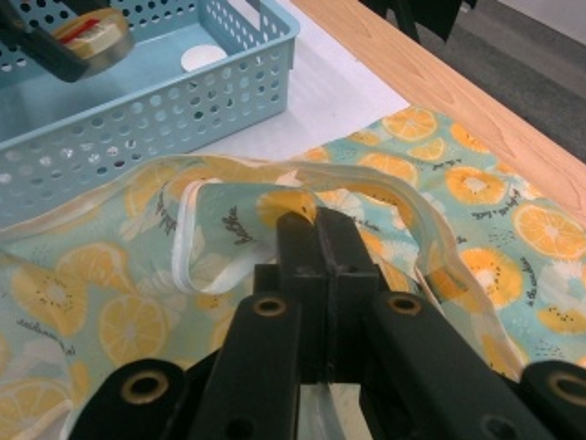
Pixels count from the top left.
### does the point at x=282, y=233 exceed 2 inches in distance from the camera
yes

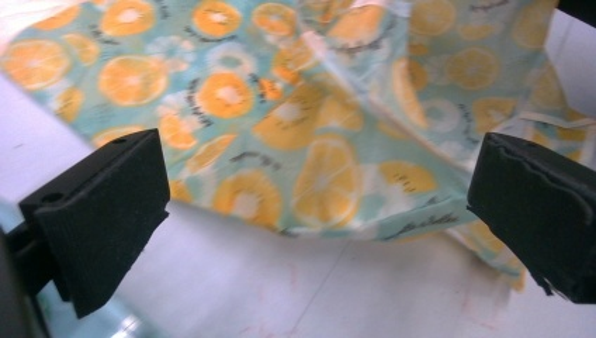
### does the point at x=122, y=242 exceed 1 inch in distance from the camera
yes

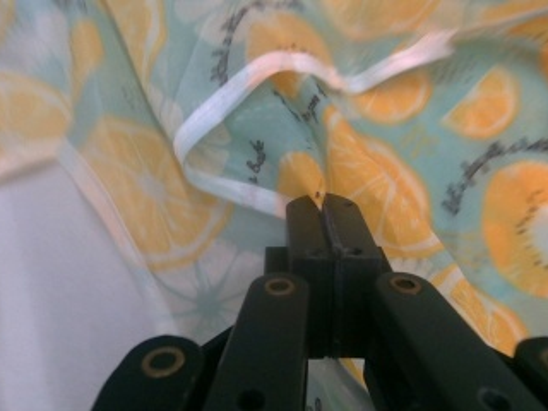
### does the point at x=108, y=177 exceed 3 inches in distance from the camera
yes

